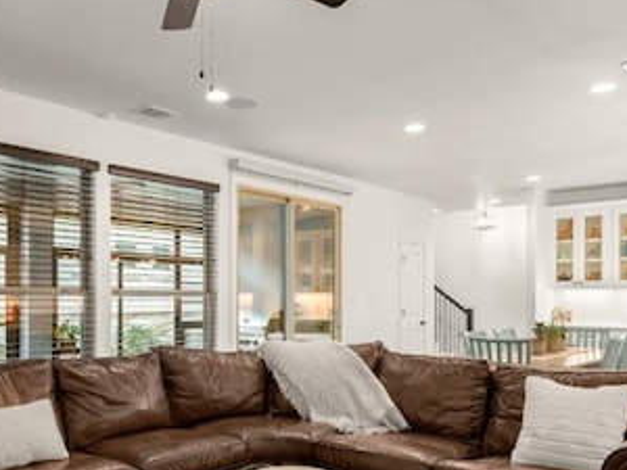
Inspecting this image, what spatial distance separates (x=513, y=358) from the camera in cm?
544

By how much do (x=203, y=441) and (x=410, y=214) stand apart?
605 cm

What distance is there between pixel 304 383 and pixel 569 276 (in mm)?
5520

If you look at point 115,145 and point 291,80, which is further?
point 115,145

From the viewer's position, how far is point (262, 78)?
430 cm

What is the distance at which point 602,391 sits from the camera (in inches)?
124

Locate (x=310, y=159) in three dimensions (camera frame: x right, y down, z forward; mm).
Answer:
(-55, -762, 6738)

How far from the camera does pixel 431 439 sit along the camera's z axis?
3559 mm

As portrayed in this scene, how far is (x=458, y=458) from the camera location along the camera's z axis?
323cm

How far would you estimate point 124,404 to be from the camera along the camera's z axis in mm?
3502

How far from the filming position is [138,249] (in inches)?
208

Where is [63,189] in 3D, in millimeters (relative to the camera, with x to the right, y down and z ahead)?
(-1921, -349, 4792)

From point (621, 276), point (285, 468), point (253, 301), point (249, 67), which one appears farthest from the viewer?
point (621, 276)

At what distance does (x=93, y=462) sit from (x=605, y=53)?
11.9 ft

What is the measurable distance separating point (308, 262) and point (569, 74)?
11.5ft

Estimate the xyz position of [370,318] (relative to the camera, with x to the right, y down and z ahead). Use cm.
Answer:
(68, 104, 788)

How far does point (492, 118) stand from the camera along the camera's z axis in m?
5.31

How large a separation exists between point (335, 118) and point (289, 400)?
2332mm

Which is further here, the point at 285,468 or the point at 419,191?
the point at 419,191

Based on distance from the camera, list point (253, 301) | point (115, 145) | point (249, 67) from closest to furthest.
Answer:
point (249, 67) < point (115, 145) < point (253, 301)

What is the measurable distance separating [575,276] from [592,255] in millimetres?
321

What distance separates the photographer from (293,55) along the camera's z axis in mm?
3927

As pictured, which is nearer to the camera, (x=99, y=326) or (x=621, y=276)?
(x=99, y=326)
